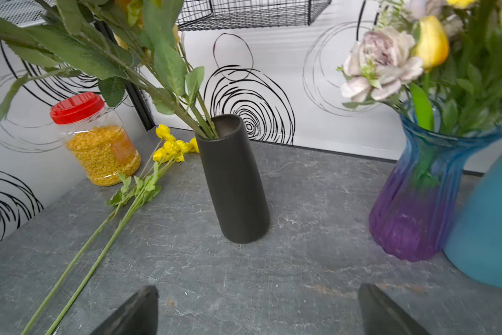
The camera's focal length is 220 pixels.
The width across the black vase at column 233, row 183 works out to 83 mm.
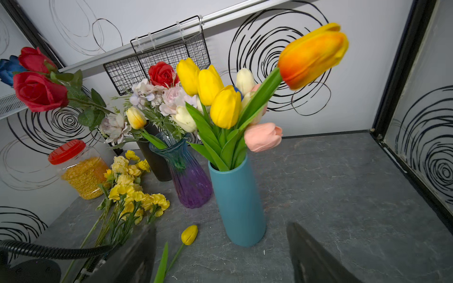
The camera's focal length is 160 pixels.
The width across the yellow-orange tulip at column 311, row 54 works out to 29 mm.
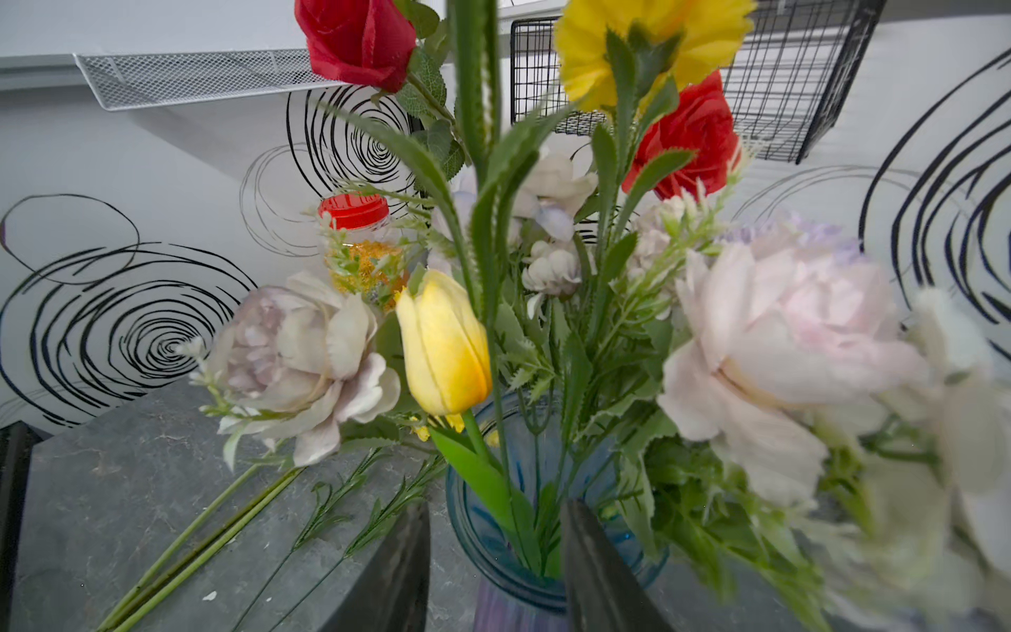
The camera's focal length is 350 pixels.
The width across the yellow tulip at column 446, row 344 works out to 26 mm.
